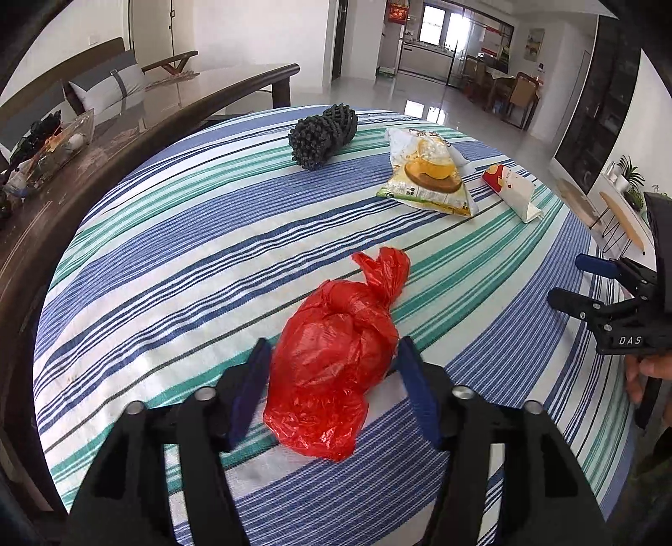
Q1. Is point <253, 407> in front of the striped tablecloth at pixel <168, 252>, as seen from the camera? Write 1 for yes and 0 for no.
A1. 1

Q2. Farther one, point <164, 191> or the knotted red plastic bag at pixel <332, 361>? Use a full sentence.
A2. Comparing the knotted red plastic bag at pixel <332, 361> and point <164, 191>, the more distant object is point <164, 191>.

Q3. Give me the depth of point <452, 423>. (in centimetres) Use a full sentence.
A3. The range from the camera to point <452, 423> is 6.5 cm.

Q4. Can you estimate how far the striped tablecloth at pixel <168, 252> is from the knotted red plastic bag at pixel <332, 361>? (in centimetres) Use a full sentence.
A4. The distance separating the knotted red plastic bag at pixel <332, 361> and the striped tablecloth at pixel <168, 252> is roughly 14.0 cm.

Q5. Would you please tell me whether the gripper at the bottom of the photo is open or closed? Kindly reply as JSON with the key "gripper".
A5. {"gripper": "open"}

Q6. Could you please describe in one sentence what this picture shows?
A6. A wide-angle view from a gripper shows a table with a striped cloth holding several items, including a plastic bag and a snack packet, with another gripper at the right and a living space in the background.

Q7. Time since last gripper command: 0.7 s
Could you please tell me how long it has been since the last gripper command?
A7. It has been 0.7 s since the last gripper command.

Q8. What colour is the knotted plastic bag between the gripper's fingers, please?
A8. The plastic bag is red.

